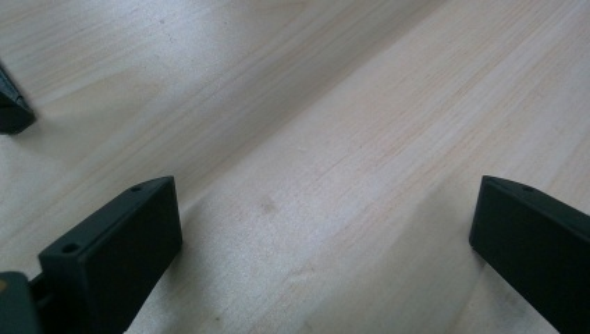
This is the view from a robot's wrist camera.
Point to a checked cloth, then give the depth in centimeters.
No checked cloth in view
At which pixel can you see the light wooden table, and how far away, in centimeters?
(x=334, y=125), 15.9 centimetres
